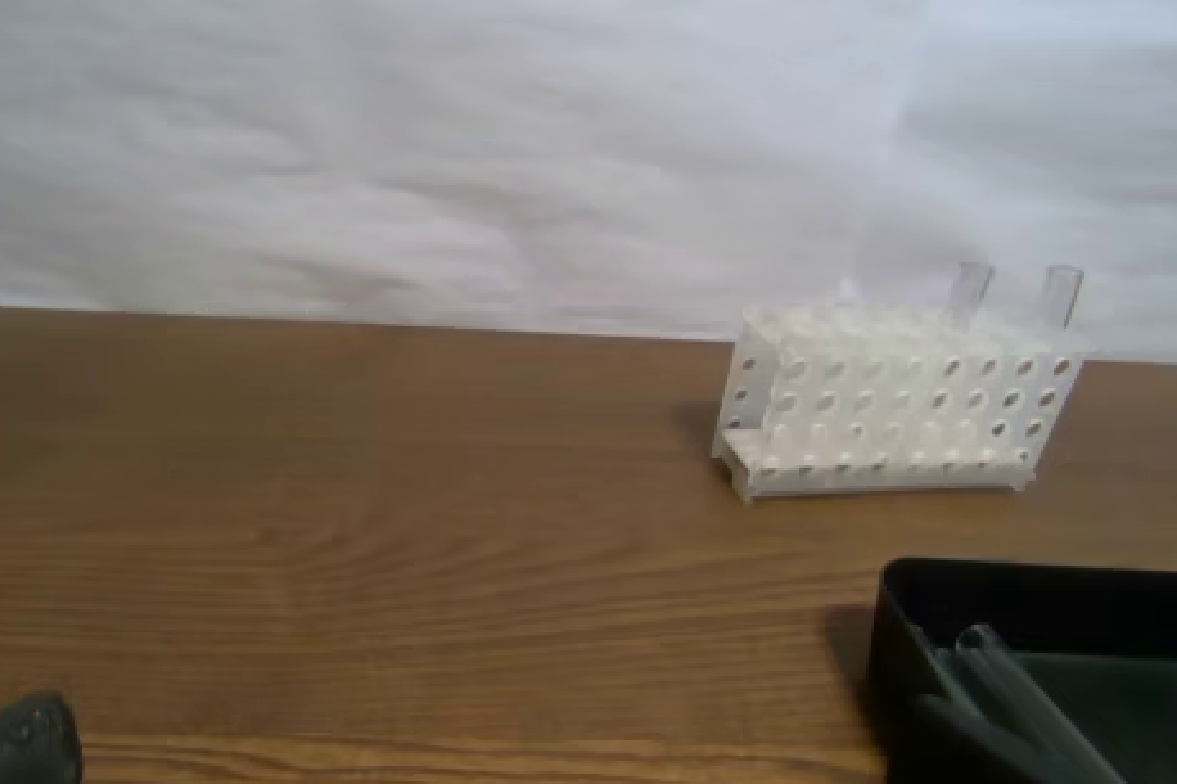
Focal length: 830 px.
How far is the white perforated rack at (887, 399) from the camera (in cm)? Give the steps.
True span ≈ 18.4 cm
Edge pixels: (725, 389), (1077, 372)
Span in the image = √((1077 − 725)² + (389 − 372)²) = 352 px
Distance from the camera = focal length × true span / span in the image = 830 × 18.4 / 352 = 43.4 cm
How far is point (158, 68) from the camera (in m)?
0.548
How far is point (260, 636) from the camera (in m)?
0.352
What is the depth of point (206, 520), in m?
0.419
